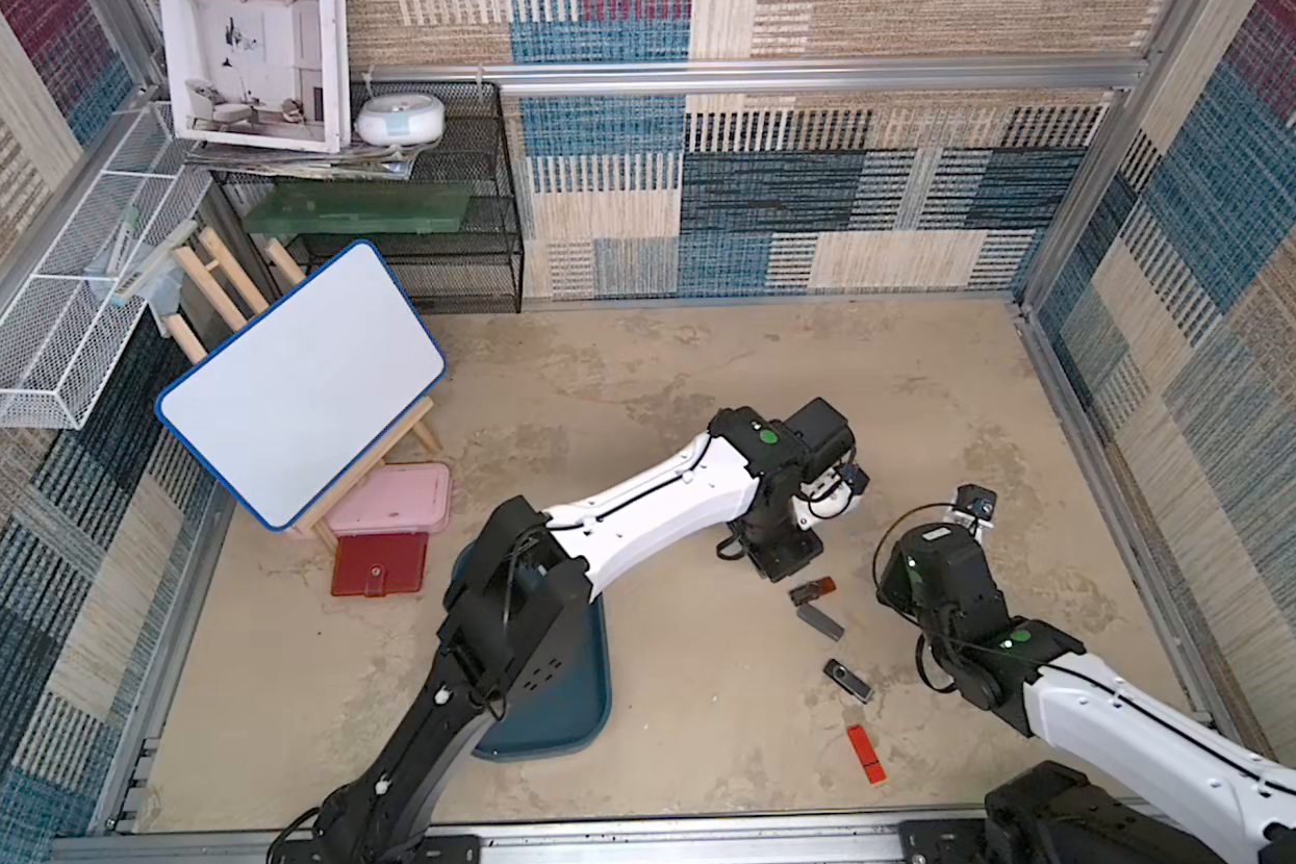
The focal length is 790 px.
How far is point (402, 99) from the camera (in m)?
0.947
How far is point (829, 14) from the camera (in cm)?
92.7
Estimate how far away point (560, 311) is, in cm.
124.2
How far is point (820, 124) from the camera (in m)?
1.049
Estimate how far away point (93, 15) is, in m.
0.859
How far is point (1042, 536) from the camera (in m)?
0.980
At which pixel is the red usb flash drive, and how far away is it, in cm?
(861, 746), 82.9 cm
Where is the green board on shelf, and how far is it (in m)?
(287, 208), 1.011 m
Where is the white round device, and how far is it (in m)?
(400, 119), 0.886 m
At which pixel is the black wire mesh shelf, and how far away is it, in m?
(479, 272), 1.218 m
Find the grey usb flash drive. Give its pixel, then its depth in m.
(807, 612), 0.912 m
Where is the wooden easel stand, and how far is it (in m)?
(223, 304), 0.828 m
